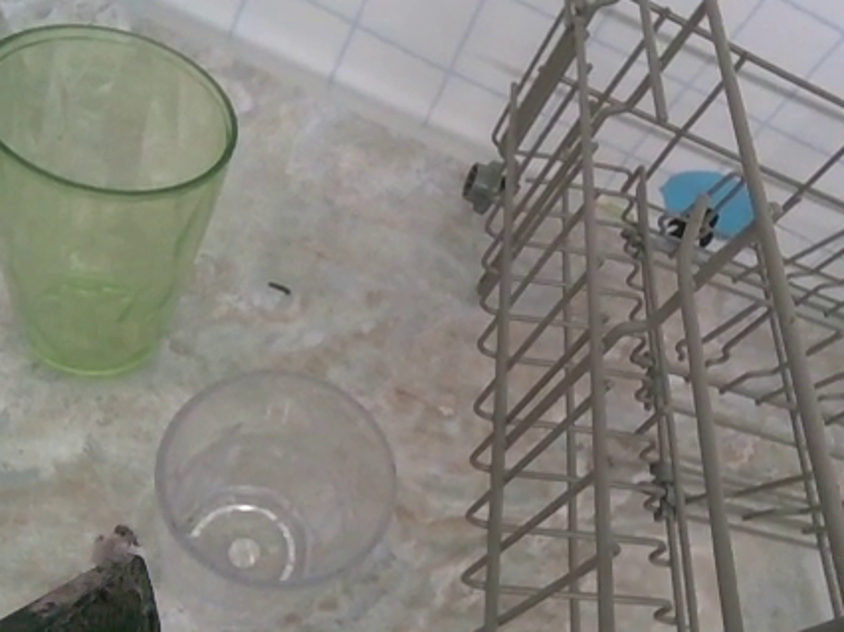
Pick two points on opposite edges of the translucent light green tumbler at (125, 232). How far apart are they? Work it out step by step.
Real size ≈ 14.4 cm
Edges: (85, 27), (150, 355)
Size in pixels = sqrt((150 - 85)^2 + (355 - 27)^2) = 334 px
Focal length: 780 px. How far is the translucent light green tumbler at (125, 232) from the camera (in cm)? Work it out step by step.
Depth = focal length * real size / size in pixels = 780 * 14.4 / 334 = 33.6 cm
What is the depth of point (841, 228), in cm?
62.9
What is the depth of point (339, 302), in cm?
43.9
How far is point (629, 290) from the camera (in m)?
0.552
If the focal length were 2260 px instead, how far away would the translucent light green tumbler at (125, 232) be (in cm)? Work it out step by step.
Depth = focal length * real size / size in pixels = 2260 * 14.4 / 334 = 97.4 cm
